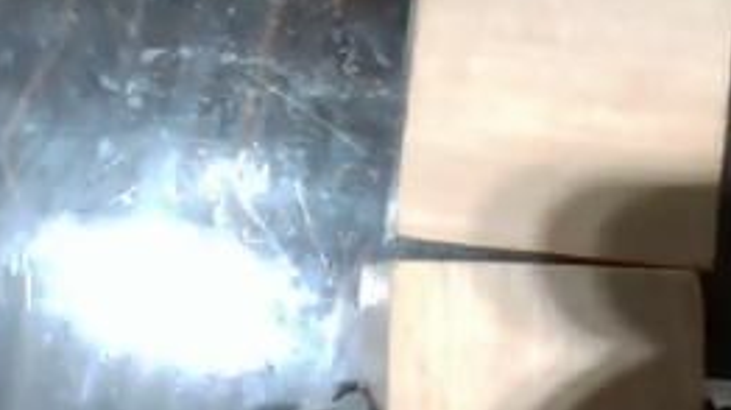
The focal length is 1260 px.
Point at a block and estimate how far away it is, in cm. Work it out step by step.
Position in the image: (570, 87)
Edge pixels: (408, 88), (725, 117)
Apparent size = sqrt((725 - 408)**2 + (117 - 88)**2) = 318 px
Real size ~ 5.0 cm
Distance = focal length * real size / apparent size = 1260 * 5.0 / 318 = 19.8 cm
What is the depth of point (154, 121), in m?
0.251
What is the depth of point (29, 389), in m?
0.246
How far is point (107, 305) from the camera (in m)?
0.248
